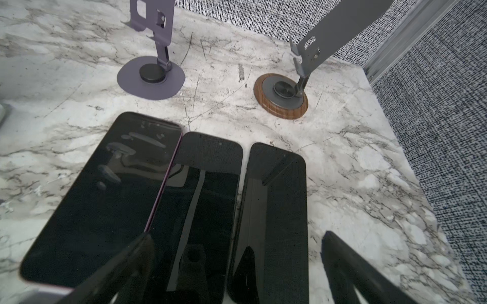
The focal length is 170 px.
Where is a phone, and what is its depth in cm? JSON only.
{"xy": [104, 213], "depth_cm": 13.9}
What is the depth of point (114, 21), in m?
0.282
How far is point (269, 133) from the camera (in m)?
0.236
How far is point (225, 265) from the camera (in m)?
0.141
